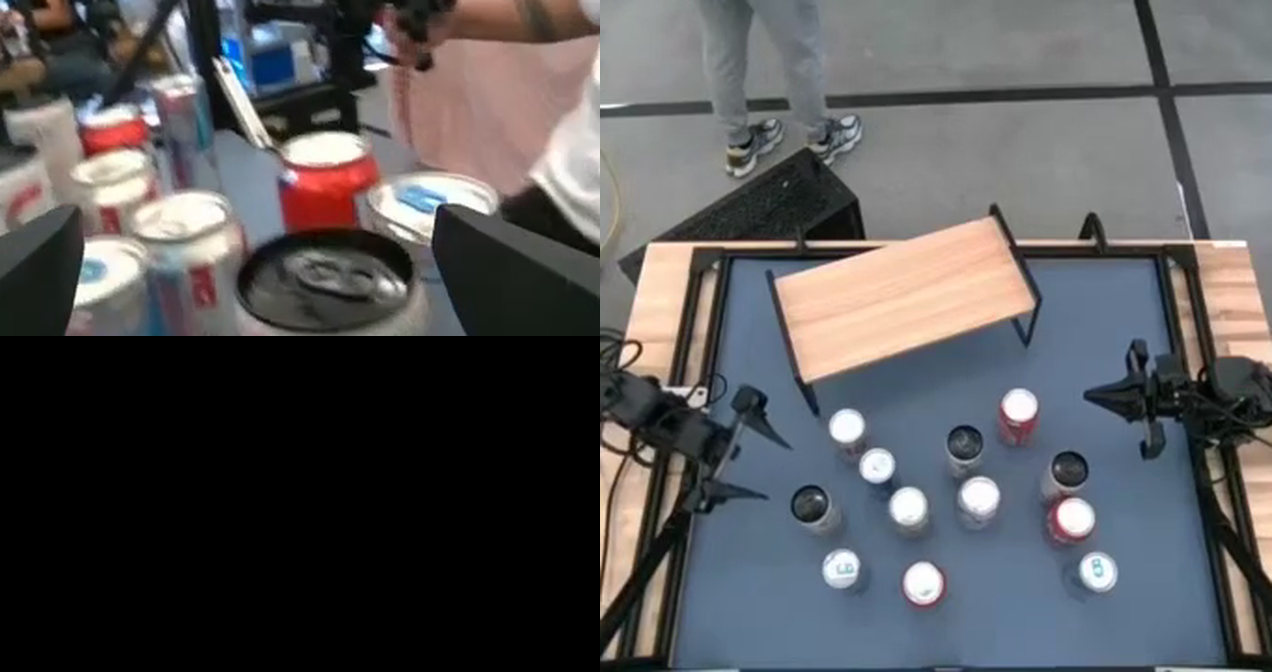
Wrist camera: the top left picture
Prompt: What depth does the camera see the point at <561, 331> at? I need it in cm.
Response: 8.2

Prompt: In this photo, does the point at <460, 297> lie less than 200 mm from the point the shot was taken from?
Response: Yes

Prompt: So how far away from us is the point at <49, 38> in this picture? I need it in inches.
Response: 89.4

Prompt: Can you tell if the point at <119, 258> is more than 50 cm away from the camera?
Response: No

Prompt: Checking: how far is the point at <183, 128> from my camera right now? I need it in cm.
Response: 55.3

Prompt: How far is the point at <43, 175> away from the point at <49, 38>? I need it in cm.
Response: 221.6

